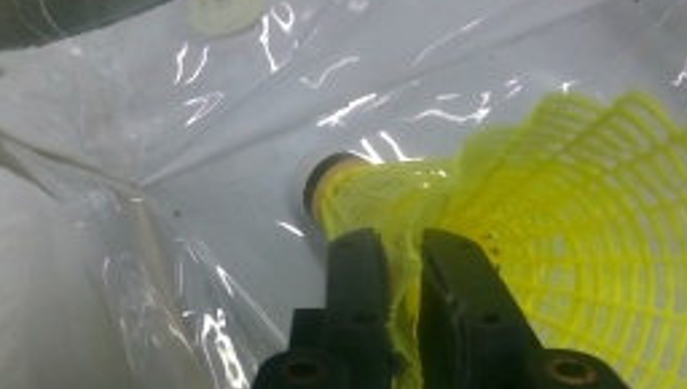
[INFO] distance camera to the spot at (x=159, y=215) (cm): 21
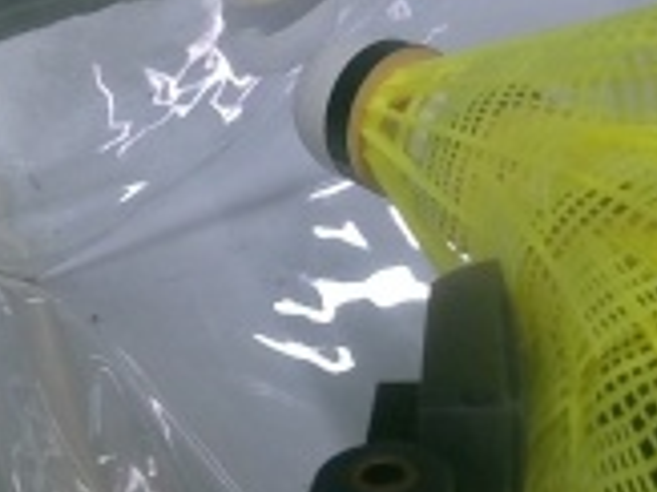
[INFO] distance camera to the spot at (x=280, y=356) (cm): 23
